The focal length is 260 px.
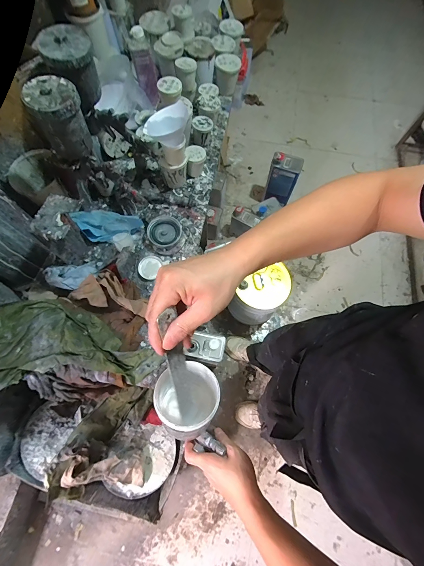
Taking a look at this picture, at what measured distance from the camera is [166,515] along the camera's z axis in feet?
3.552

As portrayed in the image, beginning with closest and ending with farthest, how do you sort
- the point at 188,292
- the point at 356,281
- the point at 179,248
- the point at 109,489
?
the point at 188,292 → the point at 179,248 → the point at 109,489 → the point at 356,281

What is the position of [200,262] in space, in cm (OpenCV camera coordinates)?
(-1.3, -2.3, 29.1)

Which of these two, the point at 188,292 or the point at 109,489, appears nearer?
the point at 188,292

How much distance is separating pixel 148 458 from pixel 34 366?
513mm

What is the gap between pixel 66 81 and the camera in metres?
0.500

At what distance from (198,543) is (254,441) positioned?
1.403 feet

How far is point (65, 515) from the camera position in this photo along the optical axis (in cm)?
105.8

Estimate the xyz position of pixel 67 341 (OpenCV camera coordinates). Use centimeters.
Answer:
(-33.2, 13.5, 60.7)

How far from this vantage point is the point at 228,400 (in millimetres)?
1237

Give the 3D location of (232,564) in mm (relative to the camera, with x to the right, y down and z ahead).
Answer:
(80, 1092, 1026)

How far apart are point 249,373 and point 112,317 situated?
32.07 inches

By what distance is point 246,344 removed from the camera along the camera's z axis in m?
1.254

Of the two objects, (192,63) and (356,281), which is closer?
(192,63)

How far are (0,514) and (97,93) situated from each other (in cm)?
139.3

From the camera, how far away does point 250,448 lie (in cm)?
116.5

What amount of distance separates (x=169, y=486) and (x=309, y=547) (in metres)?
0.681

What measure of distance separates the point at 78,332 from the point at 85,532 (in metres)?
0.986

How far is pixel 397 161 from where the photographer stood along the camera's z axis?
1.589 m

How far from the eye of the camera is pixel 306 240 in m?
0.329

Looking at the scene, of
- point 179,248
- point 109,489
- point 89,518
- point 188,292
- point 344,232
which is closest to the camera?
point 188,292

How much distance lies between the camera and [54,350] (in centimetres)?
61.5

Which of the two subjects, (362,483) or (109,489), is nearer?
(362,483)
